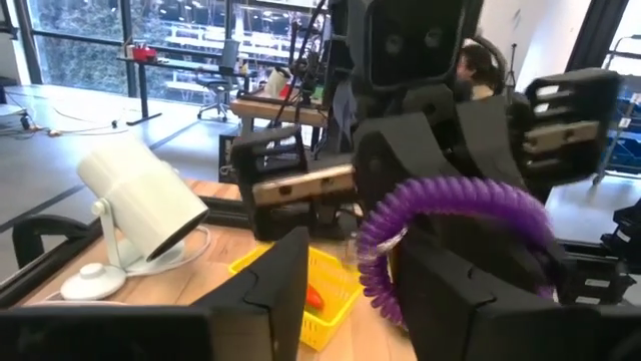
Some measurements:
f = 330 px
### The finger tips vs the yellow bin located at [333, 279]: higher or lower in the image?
Higher.

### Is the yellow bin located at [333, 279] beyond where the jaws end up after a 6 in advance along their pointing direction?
Yes.

